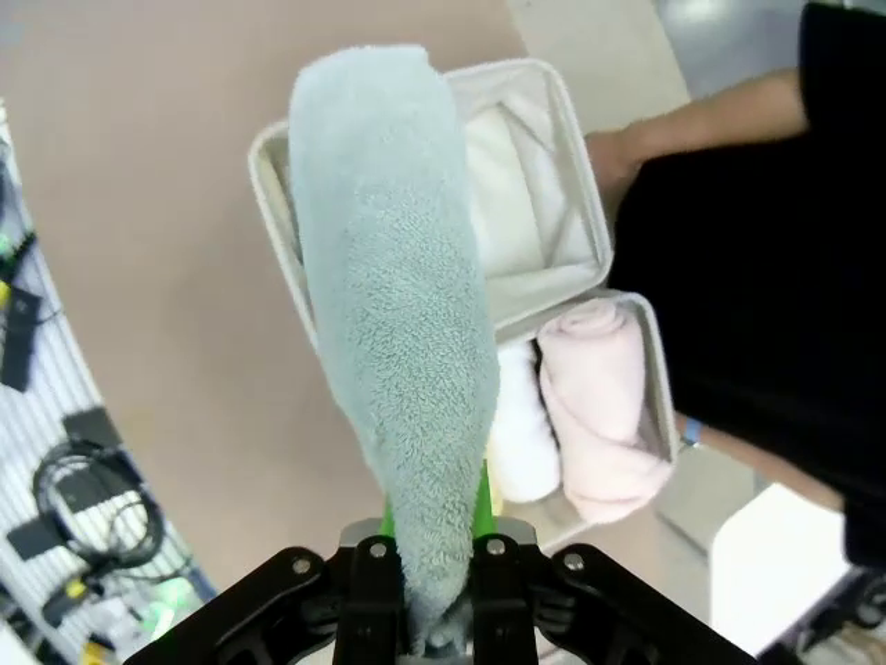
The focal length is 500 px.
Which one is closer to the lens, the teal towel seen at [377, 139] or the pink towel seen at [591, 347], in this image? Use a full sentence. The teal towel seen at [377, 139] and the pink towel seen at [591, 347] differ in depth, and the closer of them is the teal towel.
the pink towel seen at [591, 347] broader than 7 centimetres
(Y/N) Y
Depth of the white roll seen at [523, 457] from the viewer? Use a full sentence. Relative to the camera, the white roll seen at [523, 457] sits at a depth of 51.4 centimetres.
